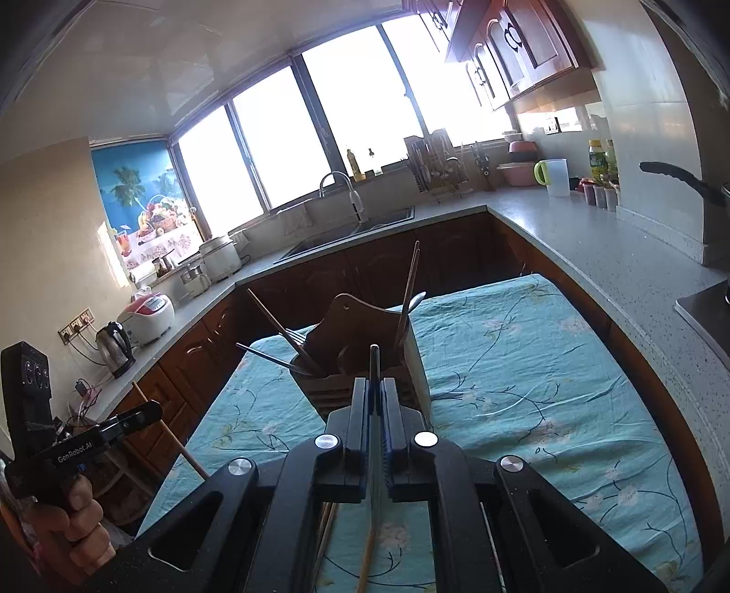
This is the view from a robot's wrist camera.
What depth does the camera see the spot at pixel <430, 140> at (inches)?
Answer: 50.6
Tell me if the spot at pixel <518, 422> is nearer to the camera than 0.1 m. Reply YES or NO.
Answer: NO
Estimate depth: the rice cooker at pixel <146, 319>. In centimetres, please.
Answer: 93.7
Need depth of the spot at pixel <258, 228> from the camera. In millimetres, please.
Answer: 1750
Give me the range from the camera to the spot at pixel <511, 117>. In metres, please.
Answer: 1.281
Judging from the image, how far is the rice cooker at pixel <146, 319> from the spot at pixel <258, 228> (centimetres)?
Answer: 103.6
